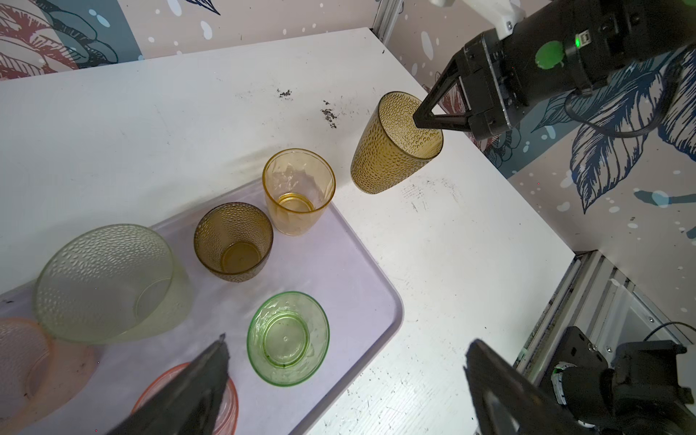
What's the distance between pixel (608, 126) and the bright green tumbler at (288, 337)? The distance is about 61 cm.
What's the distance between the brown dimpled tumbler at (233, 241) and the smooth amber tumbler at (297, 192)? The distance is about 11 cm.
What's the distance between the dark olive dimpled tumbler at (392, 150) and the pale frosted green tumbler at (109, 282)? The distance is about 28 cm.
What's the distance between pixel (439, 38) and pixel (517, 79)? The distance is about 52 cm.
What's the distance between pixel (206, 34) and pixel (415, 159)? The distance is about 47 cm.
